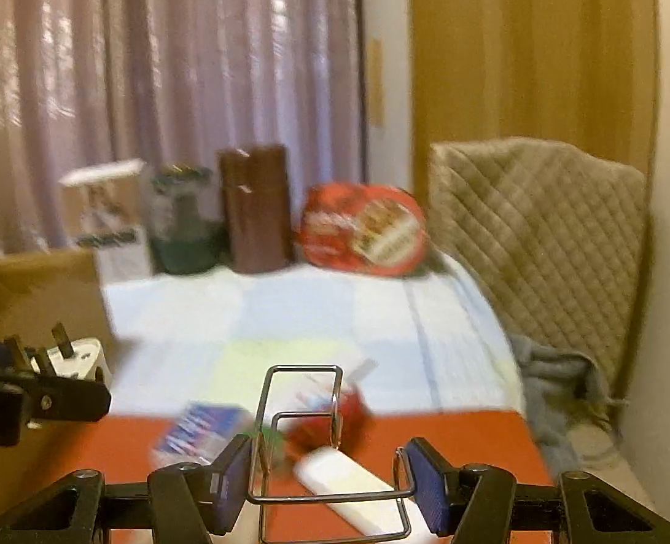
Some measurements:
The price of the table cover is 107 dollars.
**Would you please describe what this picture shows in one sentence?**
A robot gripper holding a bent metal wire object is in front of a table with a pale checked cloth and an orange-red surface, with containers and packets on it, a quilted chair to the right and curtains behind.

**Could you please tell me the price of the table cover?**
107 dollars

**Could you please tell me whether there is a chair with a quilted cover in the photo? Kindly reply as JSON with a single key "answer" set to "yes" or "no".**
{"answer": "yes"}

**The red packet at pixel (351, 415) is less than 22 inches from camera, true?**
yes

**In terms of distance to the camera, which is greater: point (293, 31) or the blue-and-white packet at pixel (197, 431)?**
point (293, 31)

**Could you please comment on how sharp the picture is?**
The gripper in front is fairly sharp, while the table and background look blurry.

